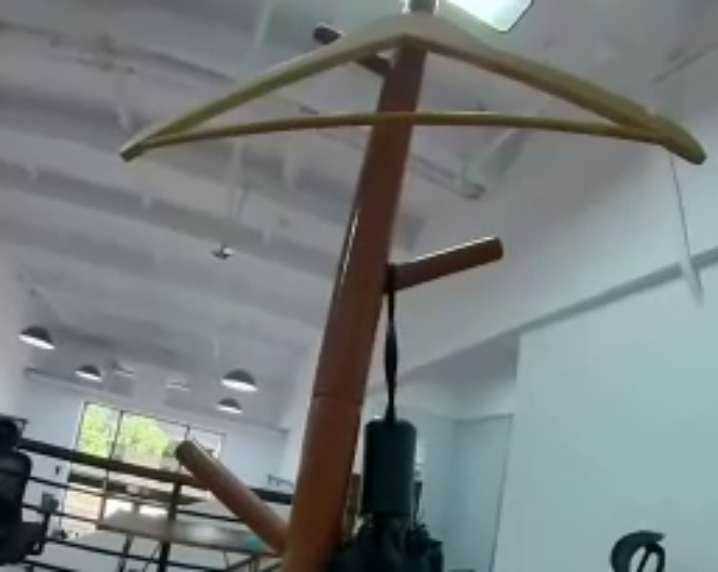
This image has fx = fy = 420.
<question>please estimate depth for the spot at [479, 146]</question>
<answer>2.735 m.</answer>
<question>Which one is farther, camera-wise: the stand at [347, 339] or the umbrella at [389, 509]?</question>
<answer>The stand.</answer>
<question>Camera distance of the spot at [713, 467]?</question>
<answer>0.991 m.</answer>
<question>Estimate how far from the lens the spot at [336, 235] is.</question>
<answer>4.038 m.</answer>
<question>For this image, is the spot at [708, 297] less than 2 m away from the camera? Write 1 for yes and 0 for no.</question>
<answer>1</answer>
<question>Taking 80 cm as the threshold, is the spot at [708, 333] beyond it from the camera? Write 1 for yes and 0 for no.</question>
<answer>1</answer>
